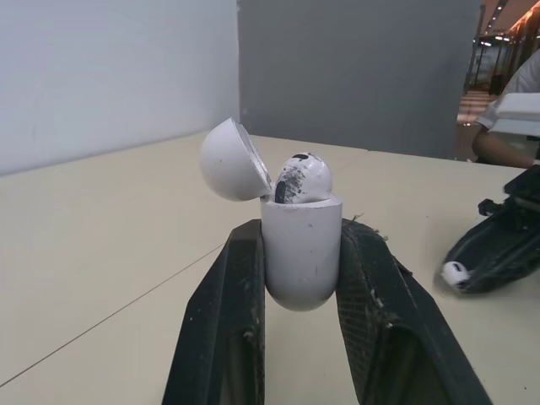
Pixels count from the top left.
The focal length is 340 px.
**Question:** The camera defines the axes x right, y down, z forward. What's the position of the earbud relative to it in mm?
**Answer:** [130, 49, 229]

